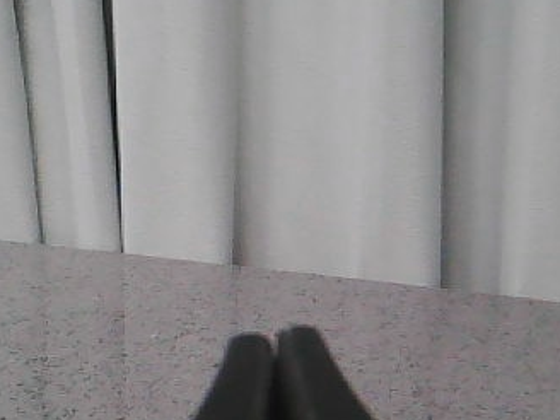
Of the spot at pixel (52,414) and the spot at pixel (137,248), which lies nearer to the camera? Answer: the spot at pixel (52,414)
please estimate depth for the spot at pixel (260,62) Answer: roughly 65.5 cm
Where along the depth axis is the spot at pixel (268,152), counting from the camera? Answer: roughly 67.3 cm
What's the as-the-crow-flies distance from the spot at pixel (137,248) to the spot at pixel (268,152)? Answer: roughly 13.9 cm
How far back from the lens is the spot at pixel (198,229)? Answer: roughly 68.7 cm
